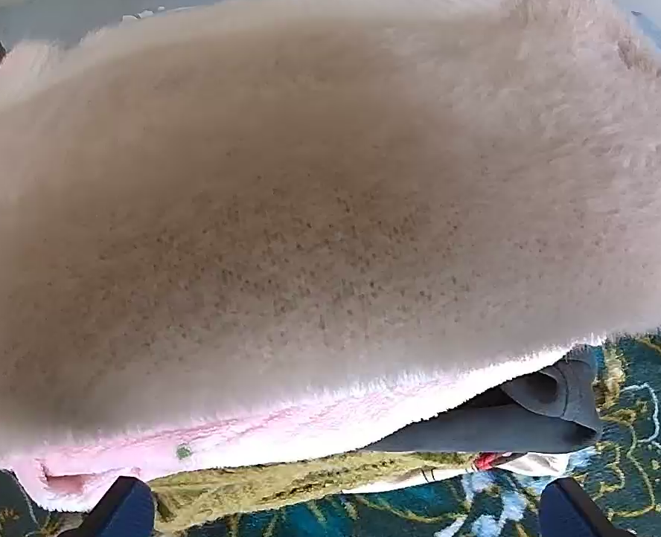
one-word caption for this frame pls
Fabrics
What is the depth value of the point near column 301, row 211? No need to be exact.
~9 cm
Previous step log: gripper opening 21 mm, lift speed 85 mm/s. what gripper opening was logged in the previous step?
The gripper opening was logged as 21 mm.
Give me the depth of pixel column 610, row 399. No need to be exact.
~25 cm
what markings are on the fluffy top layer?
small dark specks
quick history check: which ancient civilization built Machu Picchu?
Machu Picchu was built by the Inca.
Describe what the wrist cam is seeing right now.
A stack of soft fabric items fills most of the view, with a fluffy beige piece on top and pink, dark grey and olive-green cloth below it. They rest on a teal surface with a yellow and white pattern. Two dark gripper tips show at the bottom corners.
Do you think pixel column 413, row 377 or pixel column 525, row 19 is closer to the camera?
pixel column 413, row 377
